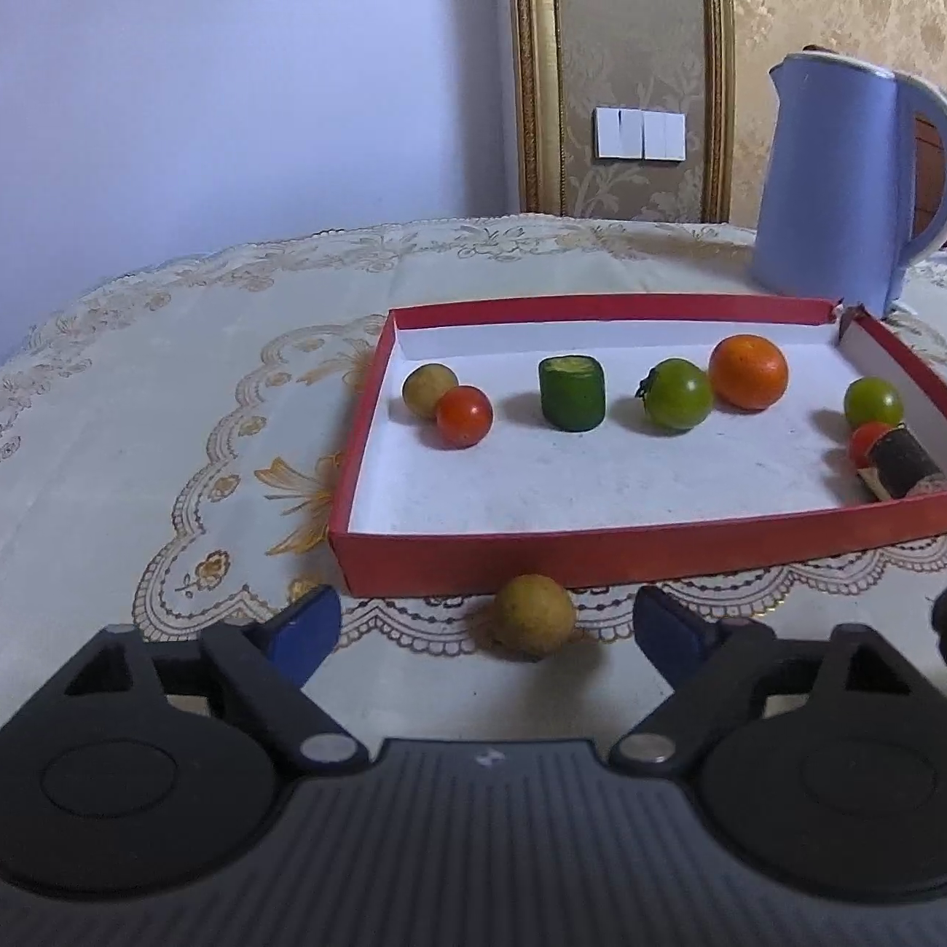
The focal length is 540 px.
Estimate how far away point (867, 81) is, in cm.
26.7
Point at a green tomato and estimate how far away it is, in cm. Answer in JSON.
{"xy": [676, 393], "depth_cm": 24.0}
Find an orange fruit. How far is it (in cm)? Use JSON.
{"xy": [749, 366], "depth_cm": 25.3}
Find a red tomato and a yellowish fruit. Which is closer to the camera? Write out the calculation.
Red tomato: at (465, 409), depth ≈ 24.4 cm
Yellowish fruit: at (534, 613), depth ≈ 15.7 cm
Compare the depths: 15.7 < 24.4
Closer: yellowish fruit
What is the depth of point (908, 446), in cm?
18.6
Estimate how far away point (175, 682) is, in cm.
8.5
